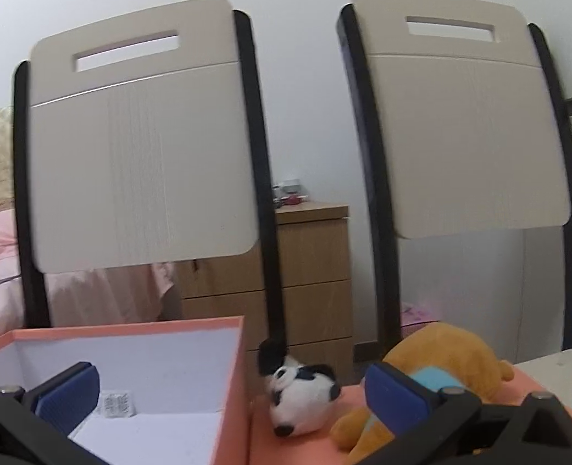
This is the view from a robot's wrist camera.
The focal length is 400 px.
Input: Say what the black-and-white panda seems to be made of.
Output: It seems to be made of soft, fuzzy plush fabric.
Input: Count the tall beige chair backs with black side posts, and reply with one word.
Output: Two
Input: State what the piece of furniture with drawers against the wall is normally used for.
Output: It is normally used for storing things such as clothes or household items.
Input: Along the viewing direction, how far away is the wooden drawer cabinet located at (x=298, y=276)?
Output: 90.5 cm
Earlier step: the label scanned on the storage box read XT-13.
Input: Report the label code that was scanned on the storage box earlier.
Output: The code was XT-13.
